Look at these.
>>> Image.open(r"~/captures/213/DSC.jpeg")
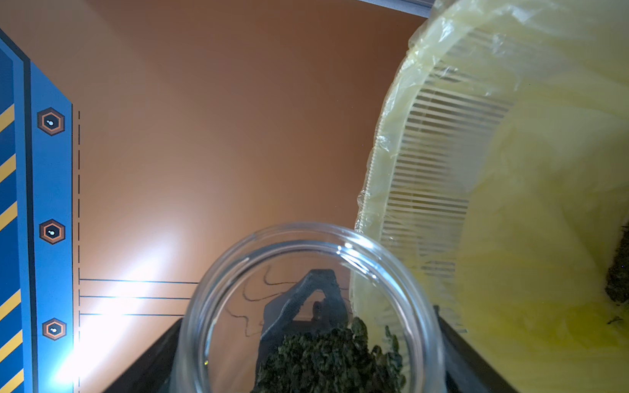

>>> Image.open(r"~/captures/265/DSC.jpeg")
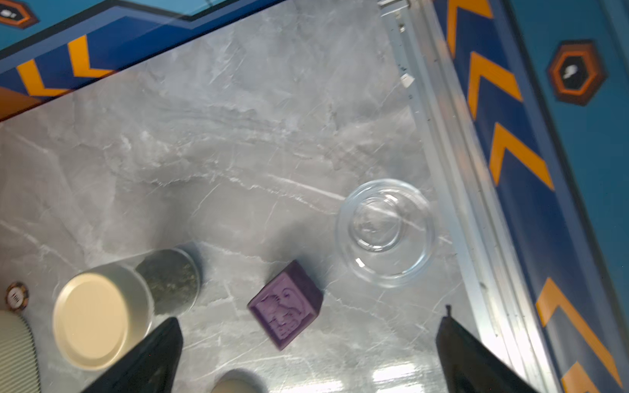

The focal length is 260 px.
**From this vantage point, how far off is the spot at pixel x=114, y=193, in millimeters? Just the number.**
359

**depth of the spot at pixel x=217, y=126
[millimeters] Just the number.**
339

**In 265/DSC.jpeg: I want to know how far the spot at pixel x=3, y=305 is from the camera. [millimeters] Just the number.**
384

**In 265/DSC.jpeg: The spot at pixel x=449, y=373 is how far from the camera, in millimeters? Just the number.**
93

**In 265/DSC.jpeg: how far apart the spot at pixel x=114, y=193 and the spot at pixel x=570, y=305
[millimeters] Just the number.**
552

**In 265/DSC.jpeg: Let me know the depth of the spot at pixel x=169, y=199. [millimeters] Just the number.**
347

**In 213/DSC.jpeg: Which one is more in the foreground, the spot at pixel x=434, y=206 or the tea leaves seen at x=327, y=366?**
tea leaves seen at x=327, y=366

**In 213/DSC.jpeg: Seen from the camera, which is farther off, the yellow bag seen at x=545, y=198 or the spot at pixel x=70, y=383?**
spot at pixel x=70, y=383

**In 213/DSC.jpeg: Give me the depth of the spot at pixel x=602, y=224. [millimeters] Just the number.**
268

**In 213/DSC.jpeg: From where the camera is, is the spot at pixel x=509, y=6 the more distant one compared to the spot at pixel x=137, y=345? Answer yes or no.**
no

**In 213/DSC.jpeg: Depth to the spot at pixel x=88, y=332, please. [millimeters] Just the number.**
546

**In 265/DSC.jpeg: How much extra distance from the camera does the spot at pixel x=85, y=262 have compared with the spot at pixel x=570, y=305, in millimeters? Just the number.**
103

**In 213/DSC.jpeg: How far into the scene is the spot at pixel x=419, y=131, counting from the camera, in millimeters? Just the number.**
216

